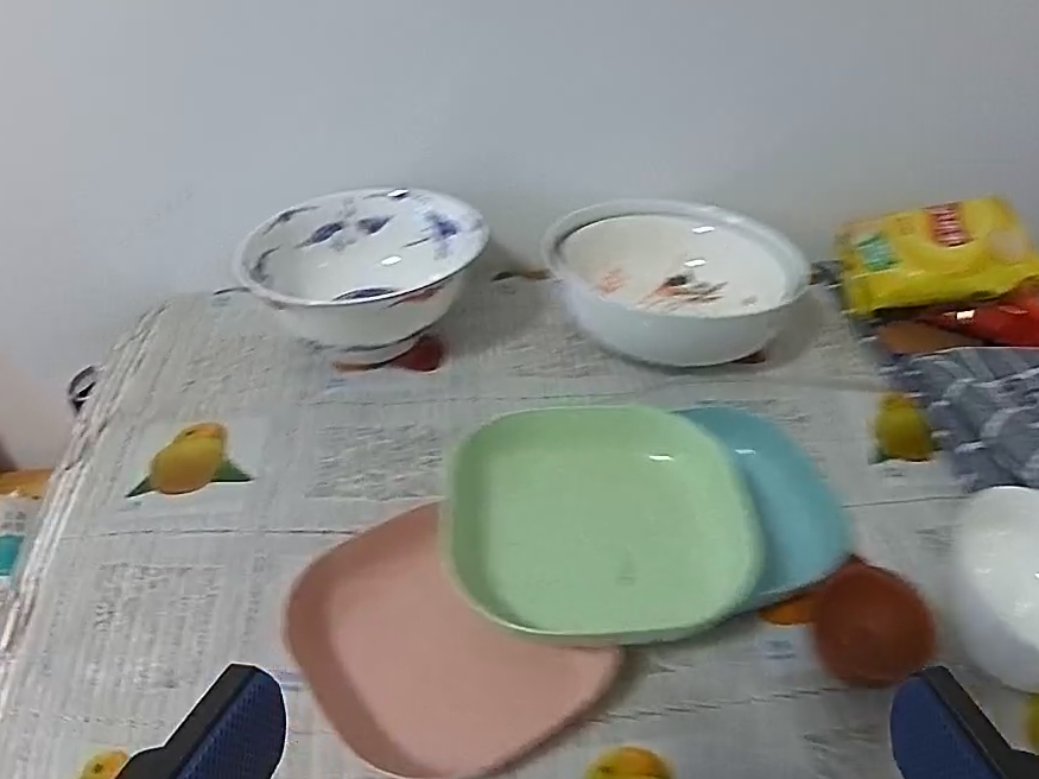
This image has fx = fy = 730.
<question>The green square plate located at (585, 520) — how wide is it in reality?
(A) 146 mm
(B) 74 mm</question>
<answer>A</answer>
<question>When you look at this picture and think about how far things are from the camera, which would you say is nearer, the blue plate located at (803, 520) or the pink plate located at (434, 691)?
(A) the pink plate
(B) the blue plate</question>
<answer>A</answer>
<question>What is the distance between the camera and the green square plate located at (585, 520)?
(A) 366 mm
(B) 190 mm
(C) 99 mm</question>
<answer>A</answer>
